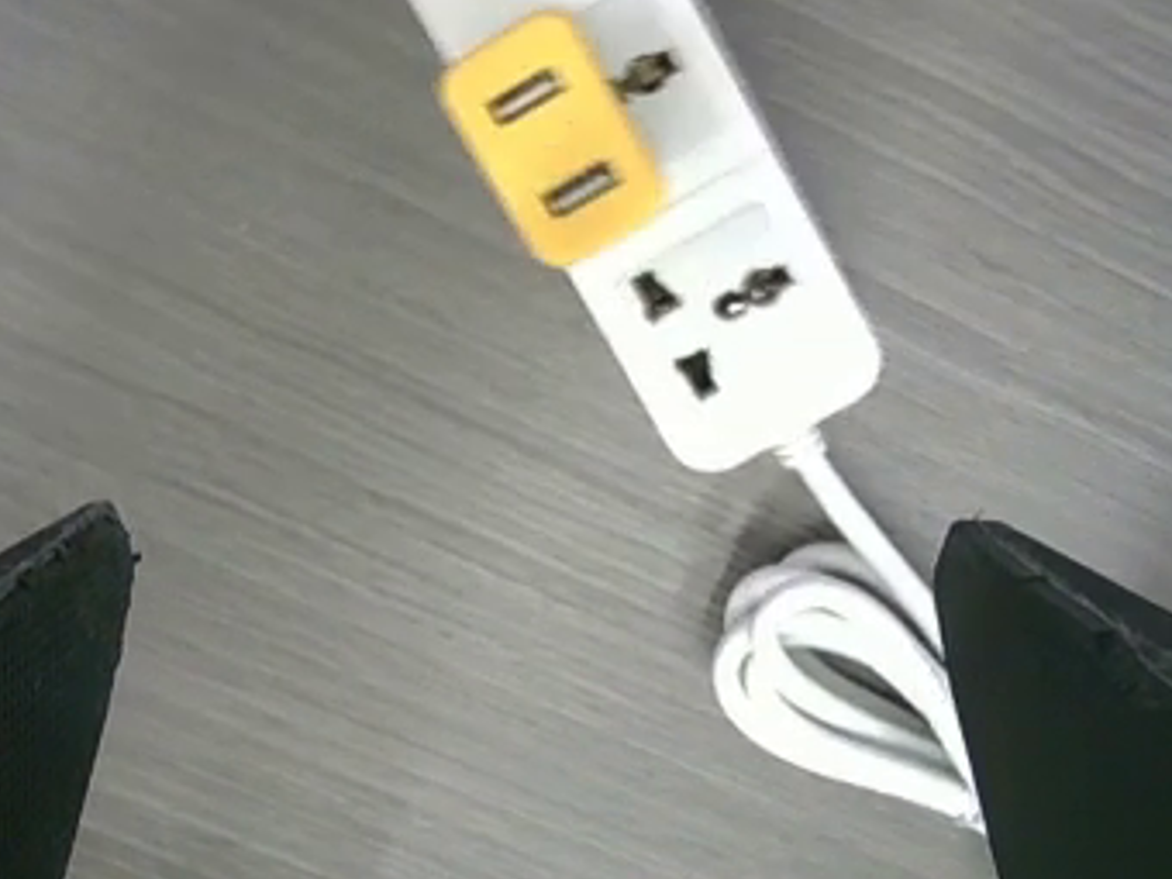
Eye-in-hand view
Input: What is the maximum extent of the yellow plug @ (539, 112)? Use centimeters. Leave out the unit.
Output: 4.0
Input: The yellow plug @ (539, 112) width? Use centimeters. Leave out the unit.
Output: 2.7
